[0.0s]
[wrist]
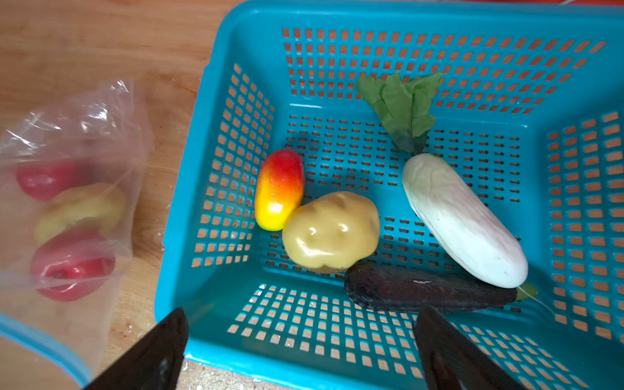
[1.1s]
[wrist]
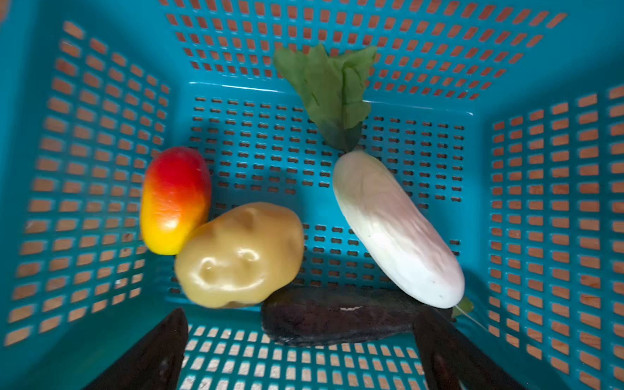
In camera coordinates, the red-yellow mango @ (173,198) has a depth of 167 mm.
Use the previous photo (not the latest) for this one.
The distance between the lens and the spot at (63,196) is 253 mm.
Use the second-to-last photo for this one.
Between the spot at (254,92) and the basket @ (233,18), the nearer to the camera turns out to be the basket @ (233,18).
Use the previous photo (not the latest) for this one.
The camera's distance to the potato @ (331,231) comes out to 211 mm.
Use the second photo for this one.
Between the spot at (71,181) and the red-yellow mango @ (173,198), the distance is 55 mm.
